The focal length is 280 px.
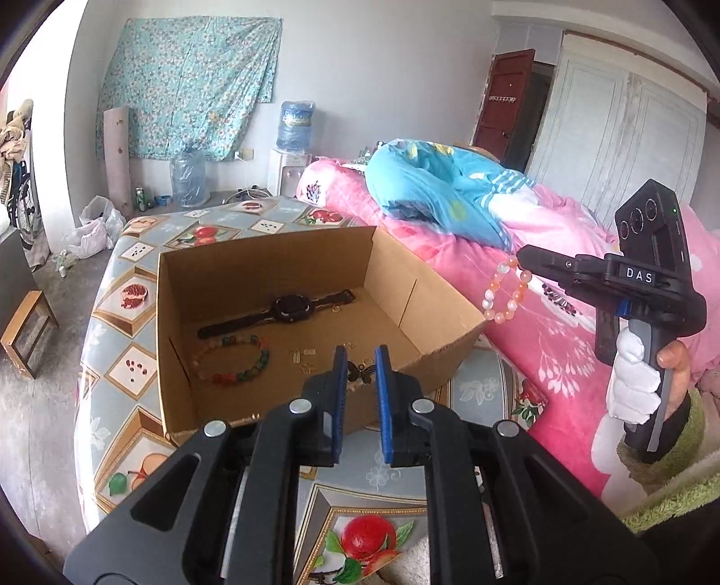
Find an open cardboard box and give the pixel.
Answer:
(265, 257)

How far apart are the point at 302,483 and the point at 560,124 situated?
3049mm

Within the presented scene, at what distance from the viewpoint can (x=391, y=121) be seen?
7.137ft

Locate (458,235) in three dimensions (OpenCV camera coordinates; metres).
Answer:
(0.234, -0.125, 0.635)

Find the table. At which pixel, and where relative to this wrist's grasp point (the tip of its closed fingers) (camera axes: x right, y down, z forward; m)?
(135, 368), offset (-0.272, 0.064, 0.107)

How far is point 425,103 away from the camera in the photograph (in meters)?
2.190

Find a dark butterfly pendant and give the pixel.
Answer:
(362,372)

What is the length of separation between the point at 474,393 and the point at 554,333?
0.746ft

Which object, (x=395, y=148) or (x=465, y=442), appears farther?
(x=395, y=148)

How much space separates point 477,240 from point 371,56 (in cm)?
210.5

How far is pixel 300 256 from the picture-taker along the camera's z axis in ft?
1.175

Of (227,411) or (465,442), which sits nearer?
(465,442)

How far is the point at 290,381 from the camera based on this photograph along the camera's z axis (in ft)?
0.952

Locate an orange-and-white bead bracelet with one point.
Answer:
(506,293)

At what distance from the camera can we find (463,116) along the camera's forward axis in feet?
8.077

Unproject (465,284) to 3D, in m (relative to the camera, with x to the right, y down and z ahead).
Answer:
(0.188, -0.004, 0.477)

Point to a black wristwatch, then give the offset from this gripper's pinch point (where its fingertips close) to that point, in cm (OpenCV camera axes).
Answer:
(293,308), offset (-9.3, -0.6, 23.6)

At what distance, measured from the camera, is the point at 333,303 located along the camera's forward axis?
1.328 feet

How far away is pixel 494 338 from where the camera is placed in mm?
398

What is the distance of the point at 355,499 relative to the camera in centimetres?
20.0

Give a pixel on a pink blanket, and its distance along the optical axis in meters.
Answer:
[562, 342], 0.387 meters

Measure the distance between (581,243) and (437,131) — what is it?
250.3cm

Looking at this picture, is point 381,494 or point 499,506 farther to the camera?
point 381,494
